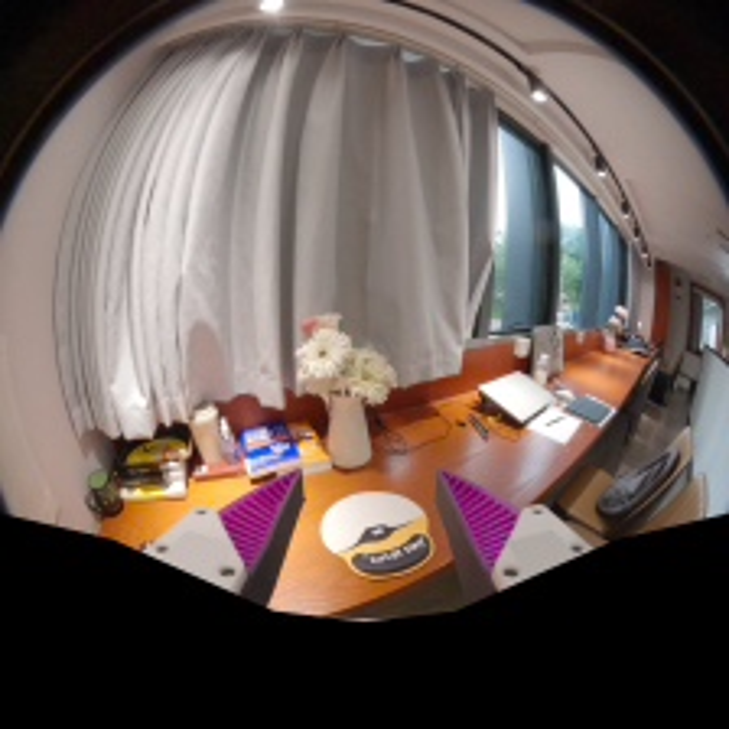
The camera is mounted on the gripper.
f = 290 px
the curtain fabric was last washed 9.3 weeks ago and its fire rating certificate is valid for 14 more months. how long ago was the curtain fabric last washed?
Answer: it was last washed 9.3 weeks ago.
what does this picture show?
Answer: it shows a gripper with purple pads over a long wooden desk with flowers, books and other odds and ends, in front of grey curtains.
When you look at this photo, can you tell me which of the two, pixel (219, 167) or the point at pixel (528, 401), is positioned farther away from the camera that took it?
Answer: The point at pixel (528, 401).
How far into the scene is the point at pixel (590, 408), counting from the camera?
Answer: 38.1 in.
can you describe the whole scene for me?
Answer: a long wooden desk runs along a wall with grey curtains and windows, seen through a round fisheye view. there's a white vase of flowers, some books, a round mat and various other items on the desk. two gripper fingers with purple ridged pads reach in from the bottom, and there are chairs off to the right.
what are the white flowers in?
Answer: a white vase
